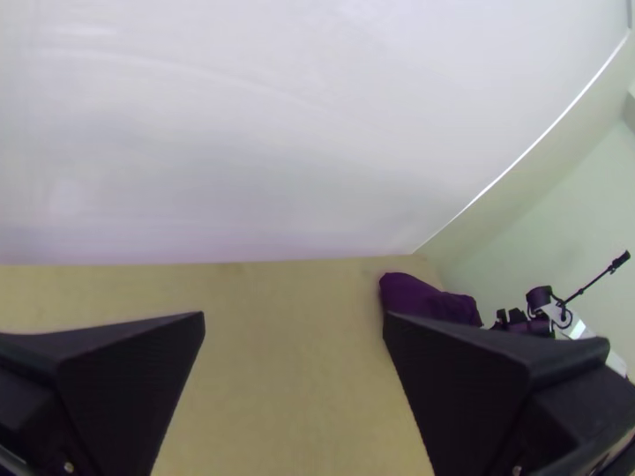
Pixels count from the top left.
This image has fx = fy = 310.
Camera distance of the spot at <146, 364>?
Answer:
Around 6.4 cm.
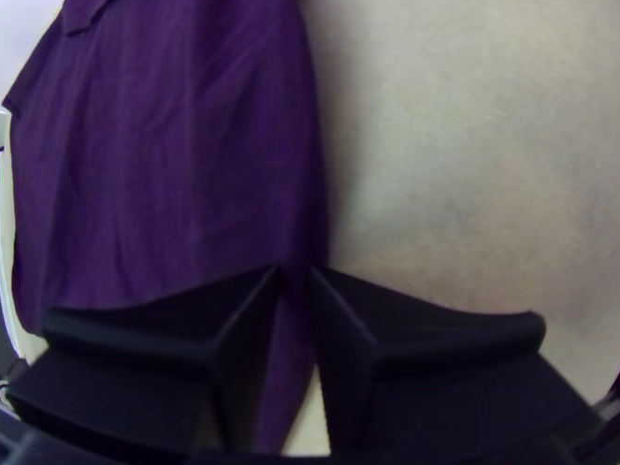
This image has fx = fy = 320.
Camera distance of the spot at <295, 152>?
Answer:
Around 11.2 cm.
